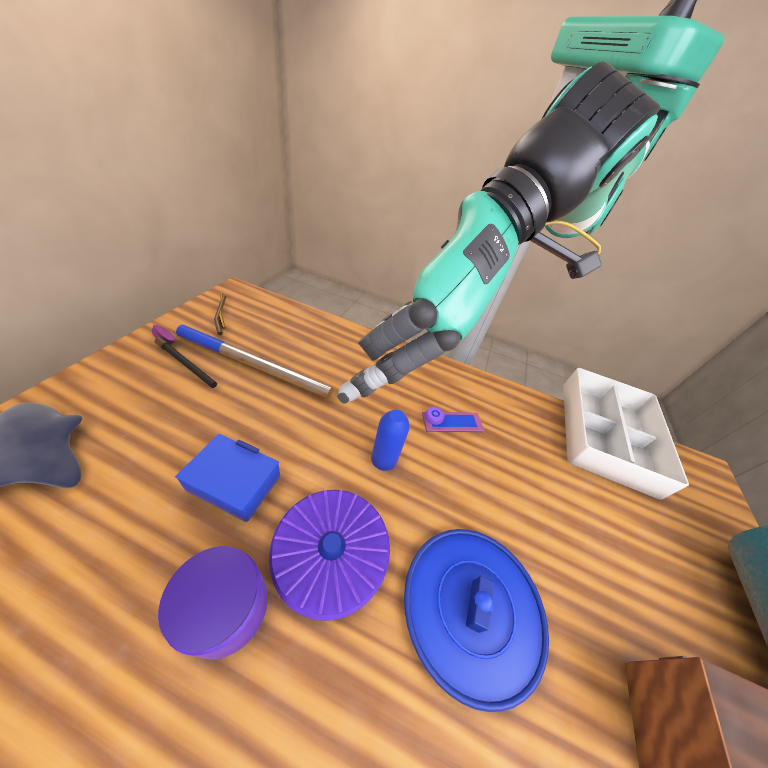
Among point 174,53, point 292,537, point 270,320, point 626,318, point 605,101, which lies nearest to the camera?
point 605,101

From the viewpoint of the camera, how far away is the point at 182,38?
1410 mm

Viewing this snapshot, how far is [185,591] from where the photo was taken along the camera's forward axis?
0.446 m

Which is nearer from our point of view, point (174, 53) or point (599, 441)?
point (599, 441)

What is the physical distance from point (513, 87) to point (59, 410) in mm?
2379

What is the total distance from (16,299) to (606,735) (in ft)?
7.073

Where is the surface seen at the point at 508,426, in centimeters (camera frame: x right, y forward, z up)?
(38.2, 94.4, -13.0)

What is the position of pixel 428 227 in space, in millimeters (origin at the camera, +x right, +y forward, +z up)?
(322, 2233, 1134)

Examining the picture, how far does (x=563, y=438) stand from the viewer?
94.6cm

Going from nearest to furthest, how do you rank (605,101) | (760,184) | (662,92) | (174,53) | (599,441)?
1. (605,101)
2. (662,92)
3. (599,441)
4. (174,53)
5. (760,184)

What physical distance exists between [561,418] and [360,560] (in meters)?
0.778

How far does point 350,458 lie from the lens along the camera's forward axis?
2.569ft

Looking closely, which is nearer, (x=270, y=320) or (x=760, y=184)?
(x=270, y=320)

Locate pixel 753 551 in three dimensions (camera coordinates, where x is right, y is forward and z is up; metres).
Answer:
(0.793, 0.661, -0.359)

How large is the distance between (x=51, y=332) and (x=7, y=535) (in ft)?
4.030

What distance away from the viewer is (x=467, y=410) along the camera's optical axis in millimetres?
964

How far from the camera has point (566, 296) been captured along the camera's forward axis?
2.185 metres

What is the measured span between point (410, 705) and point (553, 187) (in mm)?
724

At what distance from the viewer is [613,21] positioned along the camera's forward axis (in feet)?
2.202

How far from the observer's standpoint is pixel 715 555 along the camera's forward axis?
75.8cm

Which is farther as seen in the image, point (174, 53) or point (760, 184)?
point (760, 184)

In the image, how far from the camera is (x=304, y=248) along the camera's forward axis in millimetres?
2719

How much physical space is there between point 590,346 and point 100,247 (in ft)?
9.969
